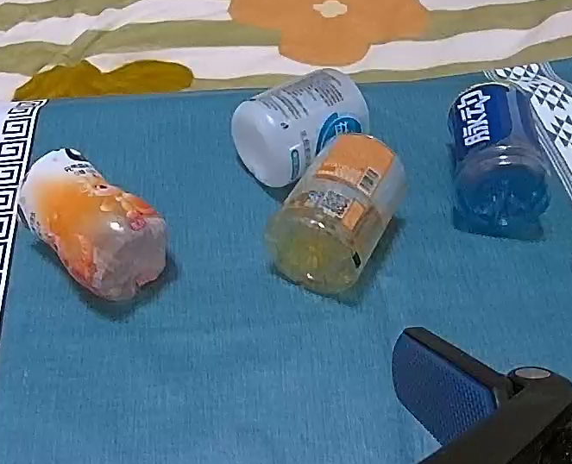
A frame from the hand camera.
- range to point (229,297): 0.378m
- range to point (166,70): 0.820m
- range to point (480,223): 0.411m
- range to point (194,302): 0.374m
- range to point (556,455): 0.096m
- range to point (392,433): 0.329m
